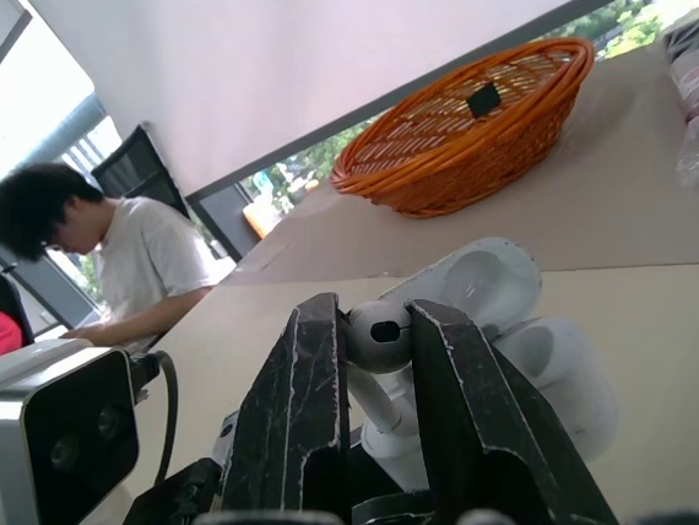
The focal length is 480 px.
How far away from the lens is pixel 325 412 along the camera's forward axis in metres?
0.062

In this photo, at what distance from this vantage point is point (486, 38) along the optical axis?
76.2 cm

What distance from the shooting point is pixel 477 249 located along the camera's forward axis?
11.0cm

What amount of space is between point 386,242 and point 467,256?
366 mm

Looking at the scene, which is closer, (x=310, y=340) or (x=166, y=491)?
(x=310, y=340)

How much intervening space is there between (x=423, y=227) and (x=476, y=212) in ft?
0.179

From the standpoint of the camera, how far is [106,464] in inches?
5.25

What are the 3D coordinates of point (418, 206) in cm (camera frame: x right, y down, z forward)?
(6.4, -5.1, 44.3)

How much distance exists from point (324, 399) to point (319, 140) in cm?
99.4

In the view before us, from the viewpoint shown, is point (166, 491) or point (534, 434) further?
point (166, 491)

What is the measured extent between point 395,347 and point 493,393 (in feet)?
0.097

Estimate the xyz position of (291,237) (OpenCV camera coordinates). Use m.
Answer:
(-0.080, -0.034, 0.653)

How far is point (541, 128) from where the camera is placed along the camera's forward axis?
0.384 meters

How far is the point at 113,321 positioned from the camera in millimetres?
1313

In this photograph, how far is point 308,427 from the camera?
0.060 meters

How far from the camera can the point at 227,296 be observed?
623 millimetres

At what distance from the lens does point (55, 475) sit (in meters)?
0.119

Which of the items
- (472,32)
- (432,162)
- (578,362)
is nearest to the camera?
(578,362)

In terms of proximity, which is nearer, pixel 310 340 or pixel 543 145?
pixel 310 340

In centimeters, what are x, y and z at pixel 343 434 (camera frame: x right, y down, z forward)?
(-0.1, 2.2, 6.1)

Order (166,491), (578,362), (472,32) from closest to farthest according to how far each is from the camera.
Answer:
(578,362)
(166,491)
(472,32)

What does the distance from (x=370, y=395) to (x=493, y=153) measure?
1.053ft

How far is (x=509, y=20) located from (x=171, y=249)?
36.79 inches
